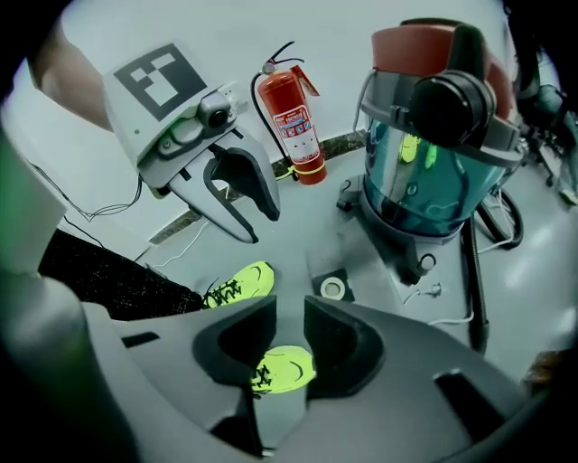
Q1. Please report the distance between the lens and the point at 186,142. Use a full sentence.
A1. The point at 186,142 appears at a camera distance of 8.2 cm.

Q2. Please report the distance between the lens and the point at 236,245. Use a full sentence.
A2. The point at 236,245 appears at a camera distance of 54.9 cm.

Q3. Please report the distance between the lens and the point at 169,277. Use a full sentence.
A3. The point at 169,277 appears at a camera distance of 62.9 cm.

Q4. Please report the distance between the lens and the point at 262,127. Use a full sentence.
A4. The point at 262,127 appears at a camera distance of 46.1 cm.

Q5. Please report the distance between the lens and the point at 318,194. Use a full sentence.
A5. The point at 318,194 appears at a camera distance of 52.9 cm.

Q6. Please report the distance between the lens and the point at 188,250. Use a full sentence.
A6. The point at 188,250 appears at a camera distance of 66.4 cm.

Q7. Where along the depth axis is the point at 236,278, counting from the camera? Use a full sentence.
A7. The point at 236,278 is at a depth of 38.7 cm.

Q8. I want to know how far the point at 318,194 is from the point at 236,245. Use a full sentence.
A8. Measured in 3D, the distance from the point at 318,194 to the point at 236,245 is 40.0 cm.

